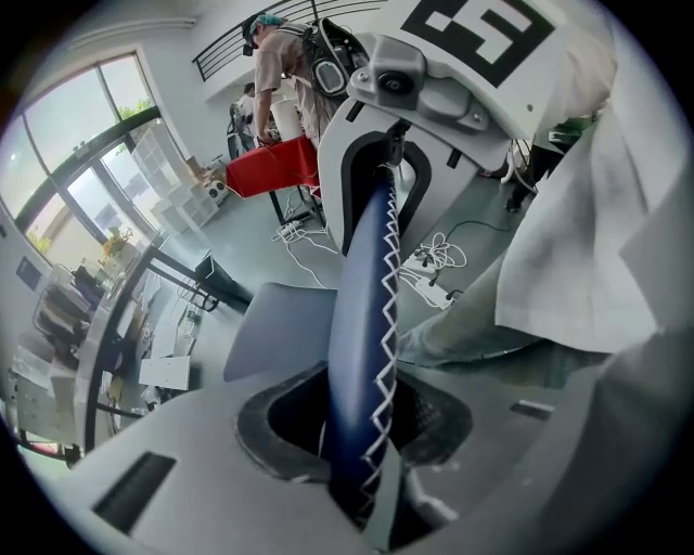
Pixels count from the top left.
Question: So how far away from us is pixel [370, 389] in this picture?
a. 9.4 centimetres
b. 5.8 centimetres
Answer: b

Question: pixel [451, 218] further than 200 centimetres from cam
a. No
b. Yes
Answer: a

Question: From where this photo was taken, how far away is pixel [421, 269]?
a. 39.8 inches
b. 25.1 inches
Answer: a

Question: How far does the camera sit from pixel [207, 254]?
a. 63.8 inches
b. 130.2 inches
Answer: a

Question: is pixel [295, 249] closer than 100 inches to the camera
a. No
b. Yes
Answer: b

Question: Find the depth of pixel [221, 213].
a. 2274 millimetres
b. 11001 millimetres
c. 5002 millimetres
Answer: a

